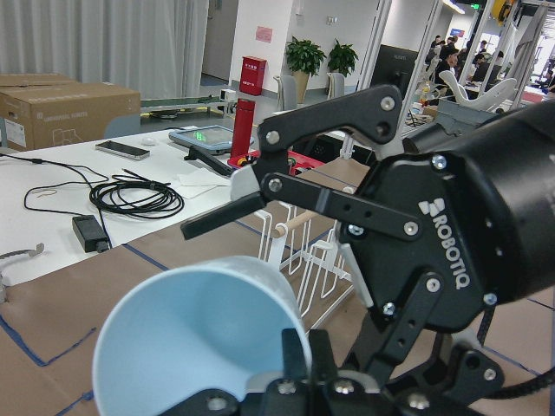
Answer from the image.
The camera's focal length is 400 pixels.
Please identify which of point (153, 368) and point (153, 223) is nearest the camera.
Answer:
point (153, 368)
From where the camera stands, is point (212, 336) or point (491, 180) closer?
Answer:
point (491, 180)
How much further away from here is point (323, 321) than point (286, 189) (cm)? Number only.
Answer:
49.1
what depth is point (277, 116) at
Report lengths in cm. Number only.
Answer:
16.1
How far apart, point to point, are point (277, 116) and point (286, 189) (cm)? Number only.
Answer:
2.9
